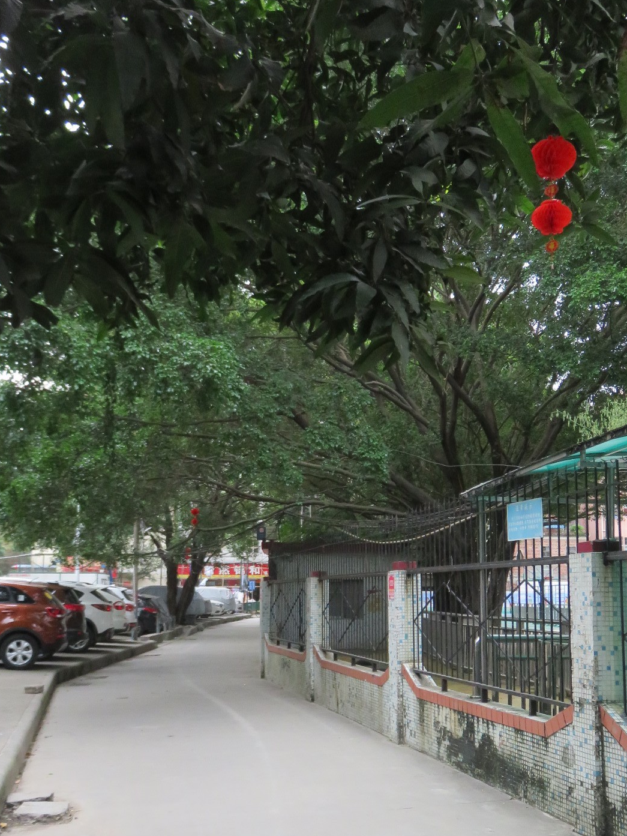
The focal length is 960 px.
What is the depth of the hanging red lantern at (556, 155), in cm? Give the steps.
Edge pixels: (531, 154), (576, 154)
Physical span ≈ 13.5 cm
Span in pixels = 576 - 531 = 45 px
Depth = focal length * physical span / span in pixels = 960 * 13.5 / 45 = 288.0 cm
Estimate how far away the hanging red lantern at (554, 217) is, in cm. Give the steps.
Edge pixels: (566, 205), (540, 233)
Physical span ≈ 13.7 cm
Span in pixels = sqrt((566 - 540)^2 + (233 - 205)^2) = 38 px
Depth = focal length * physical span / span in pixels = 960 * 13.7 / 38 = 346.1 cm
